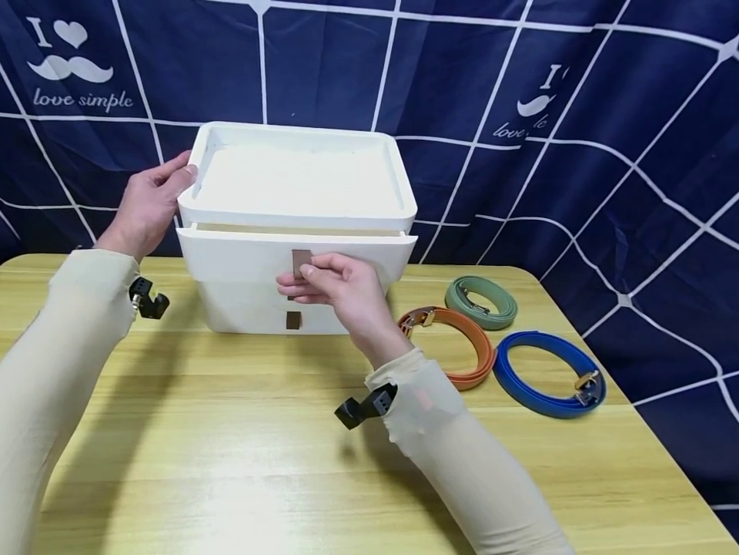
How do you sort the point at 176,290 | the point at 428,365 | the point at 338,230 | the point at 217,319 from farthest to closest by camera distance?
the point at 176,290
the point at 217,319
the point at 338,230
the point at 428,365

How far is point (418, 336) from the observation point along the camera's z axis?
2.011 feet

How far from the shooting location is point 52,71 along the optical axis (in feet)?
1.268

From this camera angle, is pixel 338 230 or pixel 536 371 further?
pixel 536 371

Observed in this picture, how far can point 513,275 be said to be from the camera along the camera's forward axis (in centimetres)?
80.6

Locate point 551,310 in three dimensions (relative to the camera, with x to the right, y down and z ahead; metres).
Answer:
(0.344, 0.071, 0.746)

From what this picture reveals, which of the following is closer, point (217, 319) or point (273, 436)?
point (273, 436)

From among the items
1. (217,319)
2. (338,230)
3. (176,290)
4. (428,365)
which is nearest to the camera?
(428,365)

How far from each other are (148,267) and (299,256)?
0.378 meters

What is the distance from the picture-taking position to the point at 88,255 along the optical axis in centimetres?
29.9

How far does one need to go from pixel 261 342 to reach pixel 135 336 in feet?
0.612

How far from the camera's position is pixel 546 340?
24.33 inches

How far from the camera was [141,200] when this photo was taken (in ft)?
1.142

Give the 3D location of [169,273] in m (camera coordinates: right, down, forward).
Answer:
(-0.357, -0.007, 0.598)

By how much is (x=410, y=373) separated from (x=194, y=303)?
0.405m

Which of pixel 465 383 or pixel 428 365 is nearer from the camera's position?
pixel 428 365

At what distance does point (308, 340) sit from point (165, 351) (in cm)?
21.3

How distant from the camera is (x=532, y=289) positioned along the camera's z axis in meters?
0.784

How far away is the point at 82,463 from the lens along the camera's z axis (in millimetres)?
364

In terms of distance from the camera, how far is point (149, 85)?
0.422 meters

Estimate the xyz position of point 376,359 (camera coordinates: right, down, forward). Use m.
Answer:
(0.006, 0.090, 0.359)

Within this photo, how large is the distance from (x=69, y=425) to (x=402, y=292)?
1.738 ft

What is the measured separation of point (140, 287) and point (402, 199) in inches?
12.40
